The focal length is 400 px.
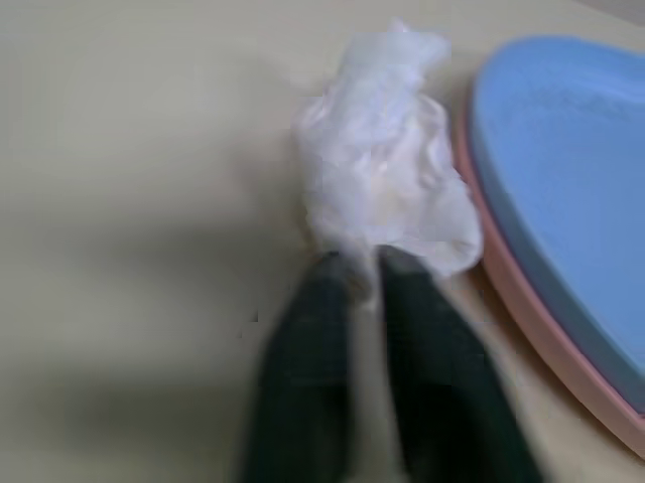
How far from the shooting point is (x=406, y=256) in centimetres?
9.0

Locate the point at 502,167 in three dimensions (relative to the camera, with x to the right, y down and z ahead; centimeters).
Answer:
(5.6, -2.3, 12.2)

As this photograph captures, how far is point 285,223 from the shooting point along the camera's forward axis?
4.58 inches

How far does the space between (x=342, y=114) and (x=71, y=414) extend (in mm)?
92

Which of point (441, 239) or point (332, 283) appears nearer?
point (332, 283)

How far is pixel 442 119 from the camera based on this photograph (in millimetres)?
119

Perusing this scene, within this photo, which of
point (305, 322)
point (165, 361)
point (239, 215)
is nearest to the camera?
point (305, 322)

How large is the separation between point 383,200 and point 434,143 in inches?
0.93

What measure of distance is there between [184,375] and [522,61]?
0.572 feet

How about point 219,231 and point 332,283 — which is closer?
point 332,283

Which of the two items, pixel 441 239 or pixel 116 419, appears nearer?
pixel 116 419

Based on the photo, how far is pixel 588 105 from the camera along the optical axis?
0.616 ft

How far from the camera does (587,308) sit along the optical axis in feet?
0.322

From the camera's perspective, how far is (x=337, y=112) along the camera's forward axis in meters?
0.105

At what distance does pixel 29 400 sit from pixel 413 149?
11.0 cm

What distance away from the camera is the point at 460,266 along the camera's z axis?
0.104m

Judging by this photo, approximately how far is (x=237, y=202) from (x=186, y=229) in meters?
0.017

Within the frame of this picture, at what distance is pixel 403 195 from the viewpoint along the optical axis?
11.3 cm

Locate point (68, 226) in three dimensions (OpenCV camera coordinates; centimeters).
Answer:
(-6.5, -0.4, 10.3)

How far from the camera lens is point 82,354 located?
8.7 centimetres

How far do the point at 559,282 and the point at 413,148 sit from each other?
0.173 ft

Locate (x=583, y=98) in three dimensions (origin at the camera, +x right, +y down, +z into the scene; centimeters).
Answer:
(12.5, -6.9, 18.7)

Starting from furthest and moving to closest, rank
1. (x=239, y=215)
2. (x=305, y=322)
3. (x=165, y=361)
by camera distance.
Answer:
(x=239, y=215)
(x=165, y=361)
(x=305, y=322)
